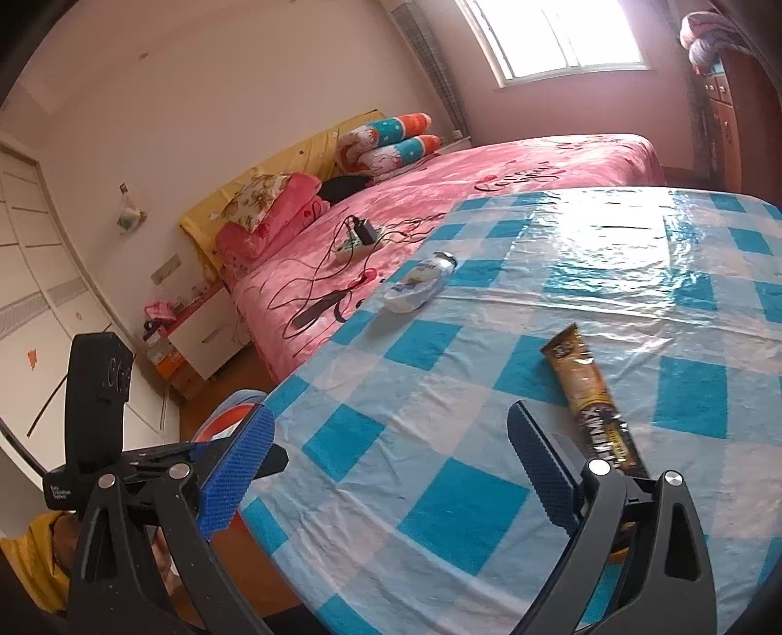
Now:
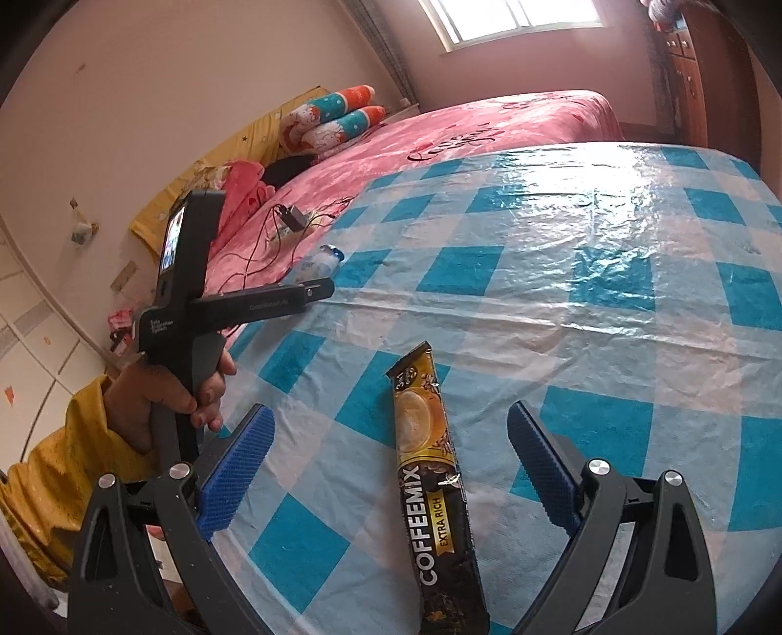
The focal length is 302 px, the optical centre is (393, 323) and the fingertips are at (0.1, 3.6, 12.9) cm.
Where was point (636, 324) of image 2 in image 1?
[707, 318]
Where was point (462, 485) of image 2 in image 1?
[624, 420]
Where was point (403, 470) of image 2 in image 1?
[582, 412]
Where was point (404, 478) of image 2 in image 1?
[584, 417]
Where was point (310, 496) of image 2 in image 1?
[476, 455]
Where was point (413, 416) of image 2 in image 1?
[580, 373]
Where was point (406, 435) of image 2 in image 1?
[578, 387]
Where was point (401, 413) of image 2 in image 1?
[568, 373]
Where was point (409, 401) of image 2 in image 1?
[573, 363]
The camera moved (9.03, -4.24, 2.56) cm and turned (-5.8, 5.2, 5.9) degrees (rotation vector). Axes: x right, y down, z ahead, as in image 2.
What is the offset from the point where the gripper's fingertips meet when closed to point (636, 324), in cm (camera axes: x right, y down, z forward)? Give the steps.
Match in image 1: (707, 318)
Lens distortion: too large to triangulate
Depth by eye ~ 12.5 cm
Right of the camera ~ 13.2 cm
Down from the camera ~ 0.0 cm
From the fingertips = (right, down, depth) - fingertips = (13.2, 0.0, 12.5) - (0.1, 3.6, 12.9) = (13.1, -3.6, -0.4) cm
Between the fingers? no
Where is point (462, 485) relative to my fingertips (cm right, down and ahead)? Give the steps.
Match in image 1: (624, 420)
Lens distortion: too large to triangulate
Depth by eye ~ 11.5 cm
Right of the camera ~ 3.0 cm
Down from the camera ~ 7.0 cm
From the fingertips = (right, down, depth) - fingertips = (3.0, 7.0, 11.5) - (0.1, 3.6, 12.9) = (2.9, 3.4, -1.4) cm
Between the fingers? no
